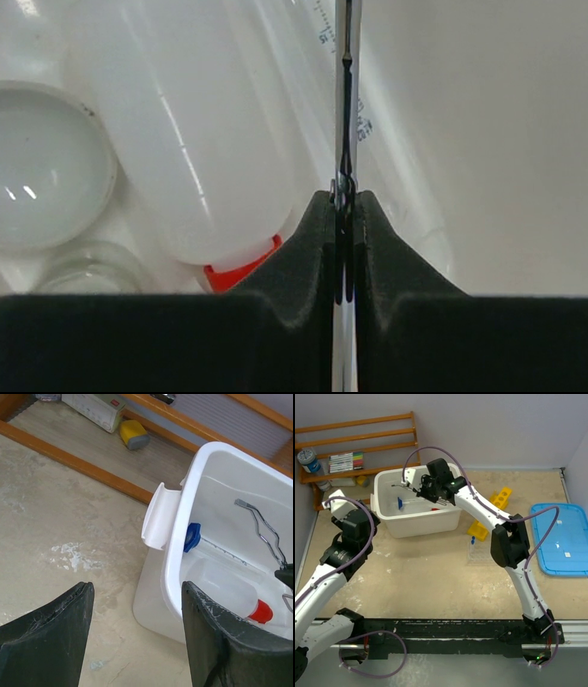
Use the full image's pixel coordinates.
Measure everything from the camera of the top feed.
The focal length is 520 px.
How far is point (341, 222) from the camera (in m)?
0.115
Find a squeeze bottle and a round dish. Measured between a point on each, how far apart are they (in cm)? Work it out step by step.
Squeeze bottle: pixel (175, 128), depth ≈ 18.7 cm
Round dish: pixel (13, 166), depth ≈ 19.0 cm
Gap in the image plane ≈ 6.3 cm
Depth gap = 19.0 - 18.7 = 0.3 cm
Distance = √(gap in the image plane² + depth gap²) = √(6.3² + 0.3²) = 6.3 cm
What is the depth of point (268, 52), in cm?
24.9
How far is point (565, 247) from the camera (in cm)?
20.0
